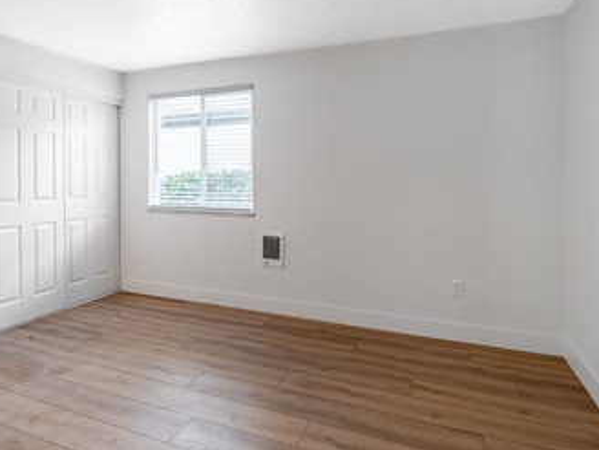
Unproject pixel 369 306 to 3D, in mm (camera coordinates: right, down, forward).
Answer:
(564, 643, 3587)

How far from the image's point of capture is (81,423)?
212cm

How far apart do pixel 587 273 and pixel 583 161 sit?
68cm

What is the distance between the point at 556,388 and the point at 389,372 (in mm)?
957

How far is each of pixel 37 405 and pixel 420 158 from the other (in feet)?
10.2

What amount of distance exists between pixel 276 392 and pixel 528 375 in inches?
64.5

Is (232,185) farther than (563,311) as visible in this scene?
Yes

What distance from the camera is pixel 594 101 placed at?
239 centimetres

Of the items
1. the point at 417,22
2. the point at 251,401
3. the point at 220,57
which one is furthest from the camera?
the point at 220,57

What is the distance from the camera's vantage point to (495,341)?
3.30 m

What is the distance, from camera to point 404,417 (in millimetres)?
2338

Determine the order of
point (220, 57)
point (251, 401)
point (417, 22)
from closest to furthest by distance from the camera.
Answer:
point (251, 401) → point (417, 22) → point (220, 57)

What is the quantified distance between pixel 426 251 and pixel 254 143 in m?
1.79

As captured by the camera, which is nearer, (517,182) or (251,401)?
(251,401)

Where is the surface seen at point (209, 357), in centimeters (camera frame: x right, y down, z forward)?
(-67, 91, 293)

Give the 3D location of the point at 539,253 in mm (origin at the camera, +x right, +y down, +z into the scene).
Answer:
(1723, 158, 3139)

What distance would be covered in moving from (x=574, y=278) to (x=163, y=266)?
11.6ft

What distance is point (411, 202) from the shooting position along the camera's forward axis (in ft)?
11.0

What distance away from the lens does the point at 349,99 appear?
3.41 metres

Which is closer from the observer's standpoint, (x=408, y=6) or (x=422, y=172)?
(x=408, y=6)

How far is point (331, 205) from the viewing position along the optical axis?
359 cm

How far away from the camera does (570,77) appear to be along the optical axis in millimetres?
2774

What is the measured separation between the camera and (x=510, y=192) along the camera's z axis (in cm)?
314
